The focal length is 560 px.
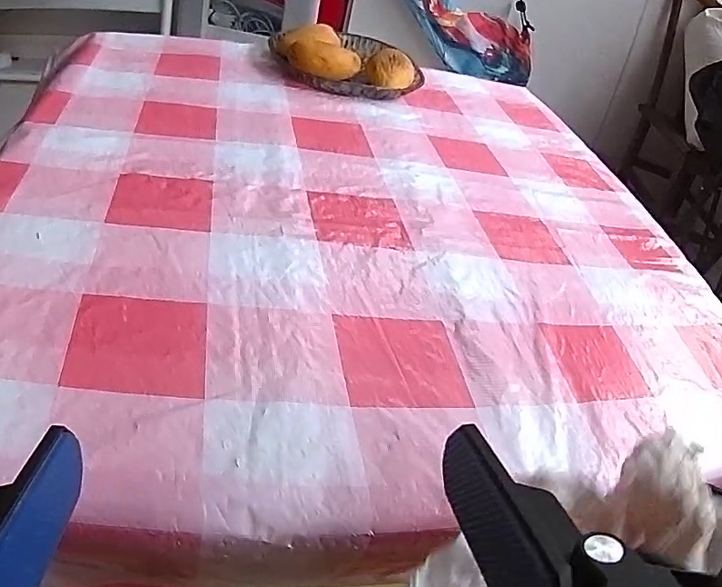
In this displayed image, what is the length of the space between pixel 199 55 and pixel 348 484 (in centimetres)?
42.6

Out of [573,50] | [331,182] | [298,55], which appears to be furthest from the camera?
[573,50]

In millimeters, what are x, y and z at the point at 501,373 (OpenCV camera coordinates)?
(66, 37, 254)

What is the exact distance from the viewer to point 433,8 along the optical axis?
1.200 metres

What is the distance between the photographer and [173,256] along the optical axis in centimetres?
25.9

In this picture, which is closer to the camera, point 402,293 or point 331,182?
point 402,293

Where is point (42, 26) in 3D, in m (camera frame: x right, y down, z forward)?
(-0.939, -0.828, 1.366)

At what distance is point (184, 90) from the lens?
1.344 feet

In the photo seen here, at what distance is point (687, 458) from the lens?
0.482 ft

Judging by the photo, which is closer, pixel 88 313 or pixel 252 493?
pixel 252 493

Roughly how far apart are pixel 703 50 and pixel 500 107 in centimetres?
108.2

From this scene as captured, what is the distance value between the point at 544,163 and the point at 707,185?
100.3 cm

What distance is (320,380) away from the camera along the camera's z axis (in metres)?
0.225

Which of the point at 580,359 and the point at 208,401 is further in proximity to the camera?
the point at 580,359

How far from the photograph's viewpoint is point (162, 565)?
169 millimetres

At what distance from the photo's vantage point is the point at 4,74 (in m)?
1.272

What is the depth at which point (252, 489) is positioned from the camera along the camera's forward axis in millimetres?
178

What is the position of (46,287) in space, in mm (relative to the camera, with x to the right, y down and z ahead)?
(-138, -2, 220)

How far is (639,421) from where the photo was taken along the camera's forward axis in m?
0.250

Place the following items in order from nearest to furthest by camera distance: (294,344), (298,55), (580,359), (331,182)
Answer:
(294,344)
(580,359)
(331,182)
(298,55)

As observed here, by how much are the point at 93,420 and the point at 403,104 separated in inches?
15.73

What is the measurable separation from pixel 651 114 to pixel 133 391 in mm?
1604

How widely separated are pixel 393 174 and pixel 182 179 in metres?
0.144
